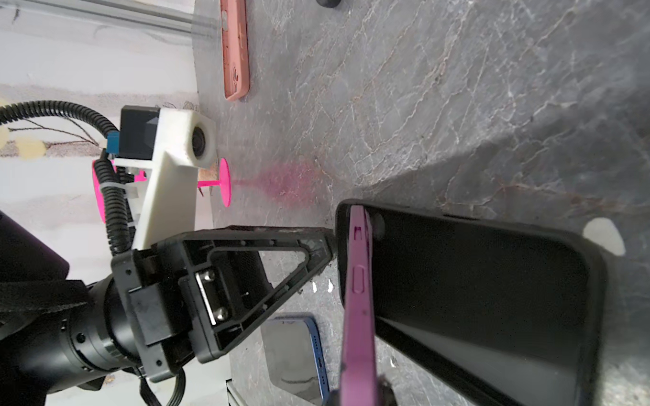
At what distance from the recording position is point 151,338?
17.0cm

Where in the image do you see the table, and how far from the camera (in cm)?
(534,73), 10.8 cm

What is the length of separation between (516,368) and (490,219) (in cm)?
5.5

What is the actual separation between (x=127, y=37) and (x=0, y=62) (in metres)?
0.203

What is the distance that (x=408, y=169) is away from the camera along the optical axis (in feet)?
0.548

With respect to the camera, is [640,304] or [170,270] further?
[170,270]

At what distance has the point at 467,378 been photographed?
13.2 cm

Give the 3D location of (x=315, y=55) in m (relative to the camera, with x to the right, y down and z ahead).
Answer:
(-0.005, -0.103, 0.252)

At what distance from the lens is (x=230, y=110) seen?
490 millimetres

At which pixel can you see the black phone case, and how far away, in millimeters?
(486, 317), 122 millimeters

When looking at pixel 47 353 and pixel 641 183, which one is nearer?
pixel 641 183

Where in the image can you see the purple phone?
(359, 317)

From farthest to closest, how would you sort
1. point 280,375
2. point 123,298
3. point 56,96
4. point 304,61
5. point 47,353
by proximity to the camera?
1. point 56,96
2. point 280,375
3. point 304,61
4. point 47,353
5. point 123,298

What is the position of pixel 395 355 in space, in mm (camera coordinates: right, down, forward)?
(43, 86, 186)

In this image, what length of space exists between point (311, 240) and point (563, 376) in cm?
13.5

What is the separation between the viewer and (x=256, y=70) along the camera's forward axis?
0.378 meters

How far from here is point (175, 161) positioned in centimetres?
21.2

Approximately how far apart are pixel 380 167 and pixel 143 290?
13.8cm

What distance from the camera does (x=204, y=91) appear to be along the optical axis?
0.655 meters

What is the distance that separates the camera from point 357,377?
0.068m
